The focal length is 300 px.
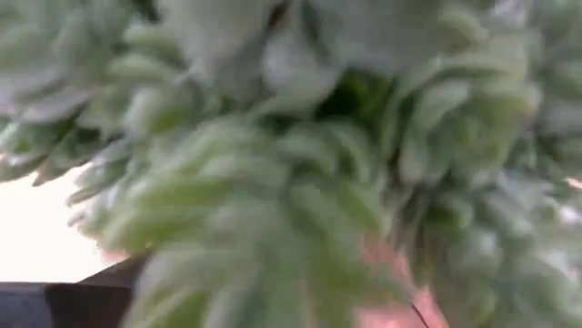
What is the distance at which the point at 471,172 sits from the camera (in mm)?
72

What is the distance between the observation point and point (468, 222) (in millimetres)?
71

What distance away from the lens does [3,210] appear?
160 mm

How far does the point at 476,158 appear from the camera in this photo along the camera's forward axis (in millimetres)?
72

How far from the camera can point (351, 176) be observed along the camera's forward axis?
0.229 feet

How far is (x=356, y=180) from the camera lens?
6.9 cm
